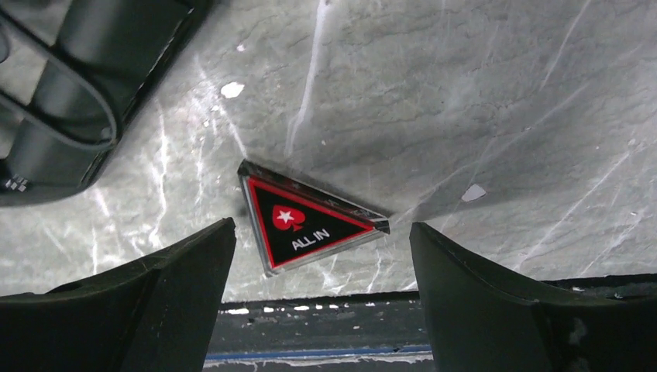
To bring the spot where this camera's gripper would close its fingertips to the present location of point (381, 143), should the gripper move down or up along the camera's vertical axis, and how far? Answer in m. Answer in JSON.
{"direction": "up", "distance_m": 0.034}

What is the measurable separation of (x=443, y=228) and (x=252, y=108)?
0.10 meters

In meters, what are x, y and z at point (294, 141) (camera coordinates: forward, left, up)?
(0.131, 0.016, 0.017)

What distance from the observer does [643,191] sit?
0.466 ft

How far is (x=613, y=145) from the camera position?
128 millimetres

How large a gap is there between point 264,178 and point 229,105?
32 millimetres

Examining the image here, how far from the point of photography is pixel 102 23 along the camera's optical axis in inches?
3.28

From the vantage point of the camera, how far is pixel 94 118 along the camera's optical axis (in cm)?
10.3

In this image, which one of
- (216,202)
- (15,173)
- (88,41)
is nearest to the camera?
(88,41)

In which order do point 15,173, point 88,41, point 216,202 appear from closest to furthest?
point 88,41 < point 15,173 < point 216,202

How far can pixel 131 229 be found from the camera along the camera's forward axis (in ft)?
0.55

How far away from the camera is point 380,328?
0.740 feet

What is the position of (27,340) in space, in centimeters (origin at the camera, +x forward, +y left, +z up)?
(5.2, 4.8, -2.4)

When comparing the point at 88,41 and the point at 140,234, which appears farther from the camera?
the point at 140,234

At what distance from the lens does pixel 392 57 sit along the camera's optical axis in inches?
4.27

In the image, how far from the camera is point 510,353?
0.07 meters

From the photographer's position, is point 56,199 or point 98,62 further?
point 56,199

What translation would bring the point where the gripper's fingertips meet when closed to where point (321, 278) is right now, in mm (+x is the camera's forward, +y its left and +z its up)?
(41, 2, -35)

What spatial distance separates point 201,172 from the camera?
0.14 meters

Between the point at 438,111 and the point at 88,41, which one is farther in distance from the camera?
the point at 438,111

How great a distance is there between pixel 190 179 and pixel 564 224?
0.564 ft

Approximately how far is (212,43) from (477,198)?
0.397ft

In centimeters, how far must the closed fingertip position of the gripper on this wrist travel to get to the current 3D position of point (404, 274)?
6.5

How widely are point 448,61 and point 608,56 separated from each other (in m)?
0.05

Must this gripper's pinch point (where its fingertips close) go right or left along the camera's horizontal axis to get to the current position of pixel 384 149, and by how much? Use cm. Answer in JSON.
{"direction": "right", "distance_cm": 2.5}

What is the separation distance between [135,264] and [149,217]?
76 millimetres

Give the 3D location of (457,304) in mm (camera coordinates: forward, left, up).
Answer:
(92, -34, -33)
